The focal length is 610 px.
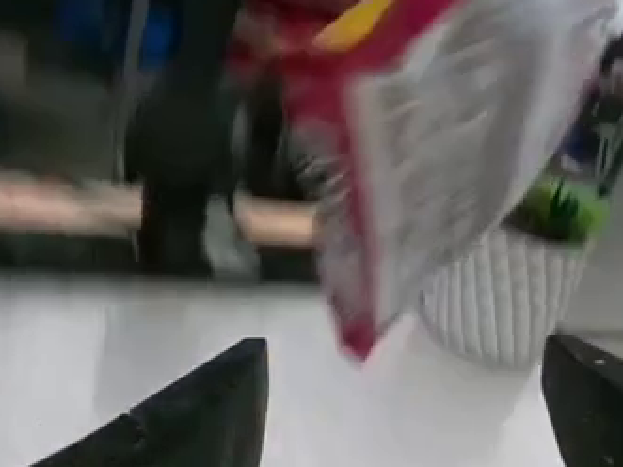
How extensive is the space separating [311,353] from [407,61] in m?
0.385

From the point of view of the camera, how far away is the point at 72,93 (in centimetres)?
279.2

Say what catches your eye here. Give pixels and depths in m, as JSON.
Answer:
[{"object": "hanging packet", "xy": [465, 93], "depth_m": 0.134}]

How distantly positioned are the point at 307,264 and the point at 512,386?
0.220m

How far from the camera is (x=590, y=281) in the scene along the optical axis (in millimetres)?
3144

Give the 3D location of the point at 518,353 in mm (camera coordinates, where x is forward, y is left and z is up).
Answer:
(535, -187, -108)

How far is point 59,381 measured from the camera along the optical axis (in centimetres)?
39.1

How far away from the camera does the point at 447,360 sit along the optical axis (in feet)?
1.727

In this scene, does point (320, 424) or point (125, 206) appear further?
point (125, 206)

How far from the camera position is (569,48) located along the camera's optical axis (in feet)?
0.465

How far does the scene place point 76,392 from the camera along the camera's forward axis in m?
0.386

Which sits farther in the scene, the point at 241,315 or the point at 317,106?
the point at 241,315

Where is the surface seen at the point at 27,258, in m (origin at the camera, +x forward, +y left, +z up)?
(0.477, 0.217, -0.020)

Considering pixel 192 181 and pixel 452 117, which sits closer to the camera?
pixel 452 117

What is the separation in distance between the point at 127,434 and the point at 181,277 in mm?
474

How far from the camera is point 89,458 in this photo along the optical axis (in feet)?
0.209

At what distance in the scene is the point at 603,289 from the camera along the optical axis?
3.080 m
